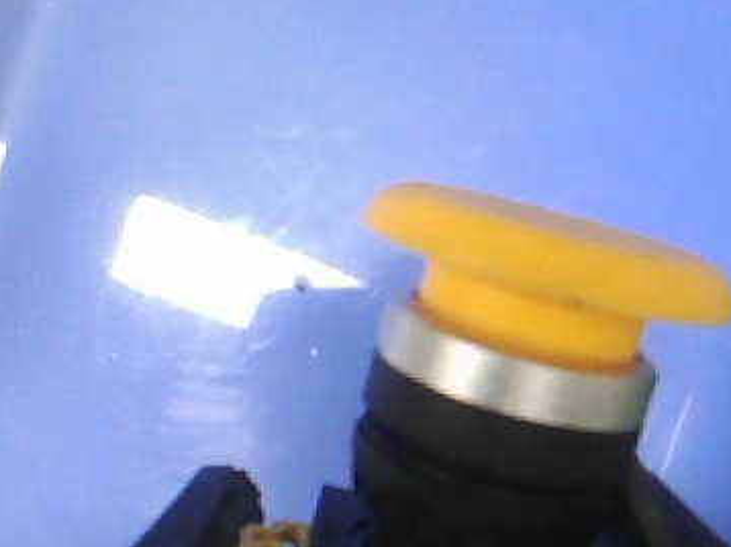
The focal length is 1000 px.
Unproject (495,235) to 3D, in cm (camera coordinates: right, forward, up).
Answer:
(1.3, 10.0, 0.4)

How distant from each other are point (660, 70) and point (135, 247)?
105 mm

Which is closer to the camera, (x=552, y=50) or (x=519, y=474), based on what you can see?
(x=519, y=474)

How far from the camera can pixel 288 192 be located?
19.1 centimetres

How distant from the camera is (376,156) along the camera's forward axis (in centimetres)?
19.1

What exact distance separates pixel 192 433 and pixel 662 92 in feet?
0.361

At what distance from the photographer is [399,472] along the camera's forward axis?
103mm

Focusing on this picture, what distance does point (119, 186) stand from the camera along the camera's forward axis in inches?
7.50

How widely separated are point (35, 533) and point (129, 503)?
1.8 cm

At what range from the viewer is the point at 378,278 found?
0.190 metres

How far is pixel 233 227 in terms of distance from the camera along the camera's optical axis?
19.0 centimetres

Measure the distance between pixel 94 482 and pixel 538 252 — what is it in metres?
0.120

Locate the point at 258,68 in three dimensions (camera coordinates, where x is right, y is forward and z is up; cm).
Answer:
(-2.0, 19.1, 3.8)

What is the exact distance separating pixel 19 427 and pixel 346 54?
9.2 centimetres

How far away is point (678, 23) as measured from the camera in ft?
0.622

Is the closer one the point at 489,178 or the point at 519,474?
the point at 519,474

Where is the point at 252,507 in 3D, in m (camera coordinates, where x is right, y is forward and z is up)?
(-0.014, 0.121, -0.028)

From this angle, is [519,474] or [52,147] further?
[52,147]

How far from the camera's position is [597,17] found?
190 mm

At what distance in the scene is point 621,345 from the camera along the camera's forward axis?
10.6cm

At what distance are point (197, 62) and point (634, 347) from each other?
0.113m
